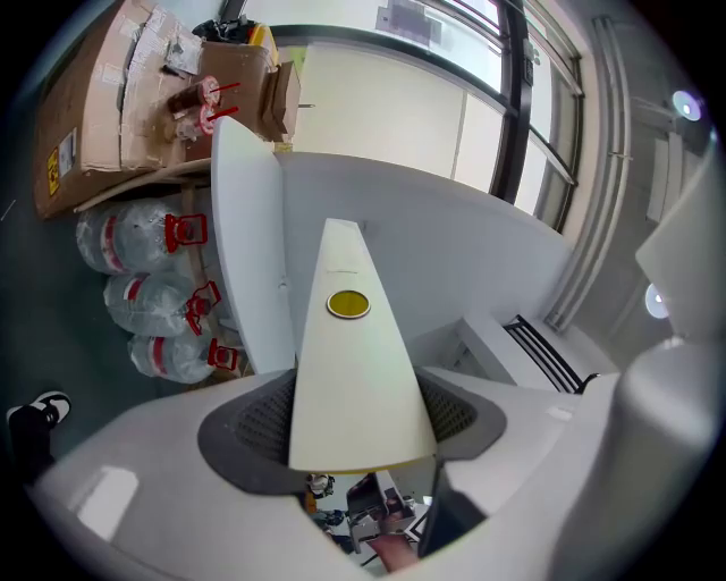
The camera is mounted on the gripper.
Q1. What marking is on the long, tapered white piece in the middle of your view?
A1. A yellow oval with a rim

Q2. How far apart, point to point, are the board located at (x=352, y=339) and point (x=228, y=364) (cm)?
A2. 86.9 centimetres

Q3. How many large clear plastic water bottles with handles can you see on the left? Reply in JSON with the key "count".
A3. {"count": 3}

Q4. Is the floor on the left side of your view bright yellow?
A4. No, it's dark green.

